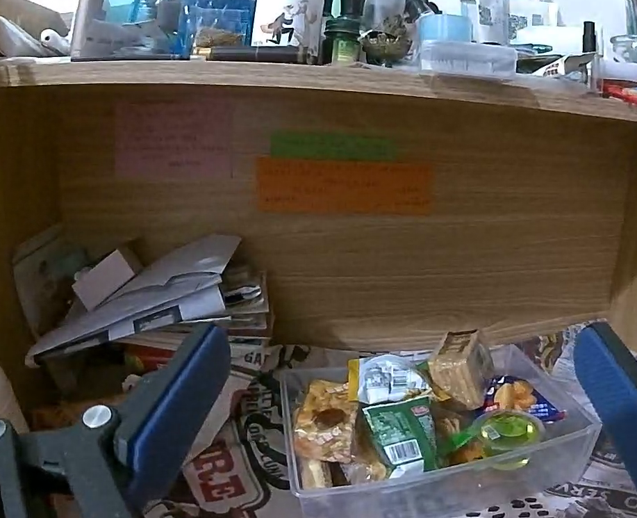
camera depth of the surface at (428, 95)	249 millimeters
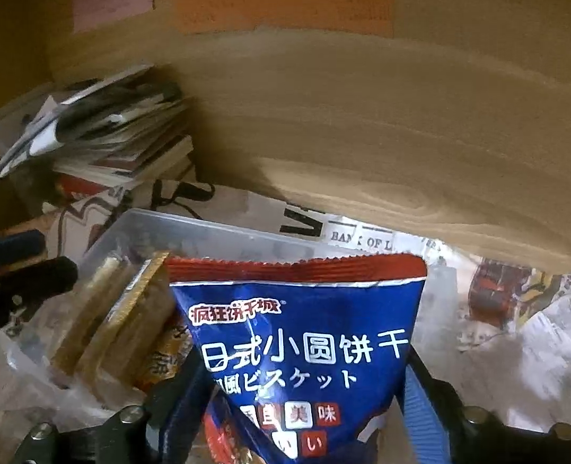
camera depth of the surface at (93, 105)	241 millimeters
